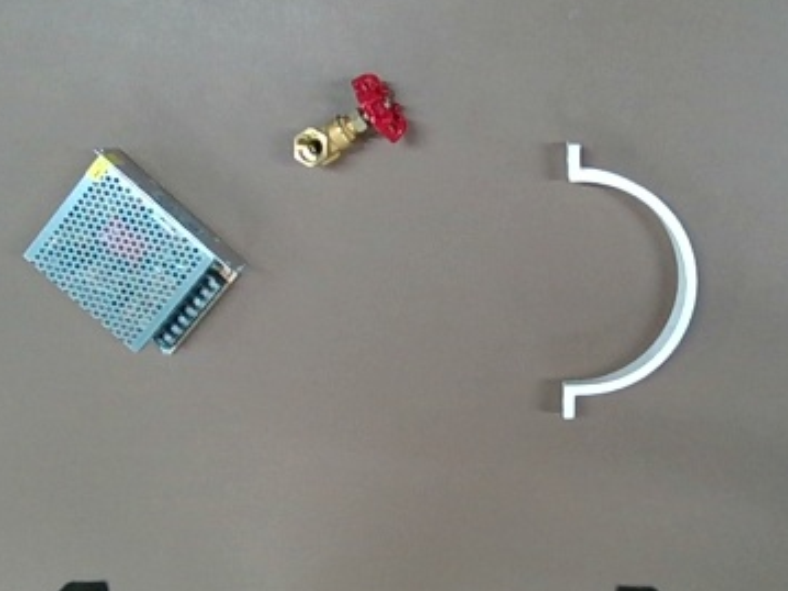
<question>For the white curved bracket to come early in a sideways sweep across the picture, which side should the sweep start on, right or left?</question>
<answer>right</answer>
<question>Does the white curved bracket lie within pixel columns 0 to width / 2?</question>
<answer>no</answer>
